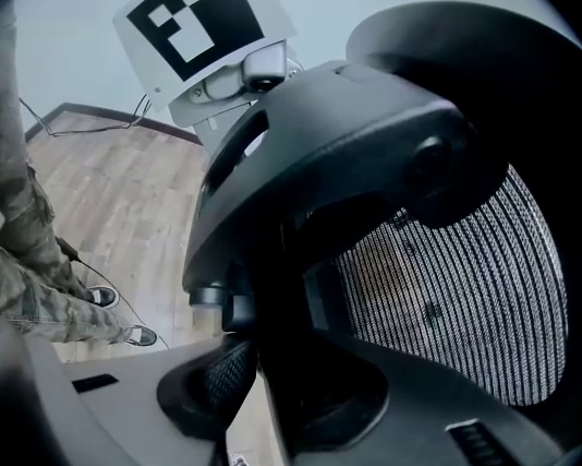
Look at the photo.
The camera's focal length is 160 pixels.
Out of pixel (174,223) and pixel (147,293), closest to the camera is pixel (147,293).
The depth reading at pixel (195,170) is 119 cm.
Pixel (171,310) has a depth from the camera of 64 cm.
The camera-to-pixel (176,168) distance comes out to 107 cm.
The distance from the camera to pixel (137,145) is 92 cm.
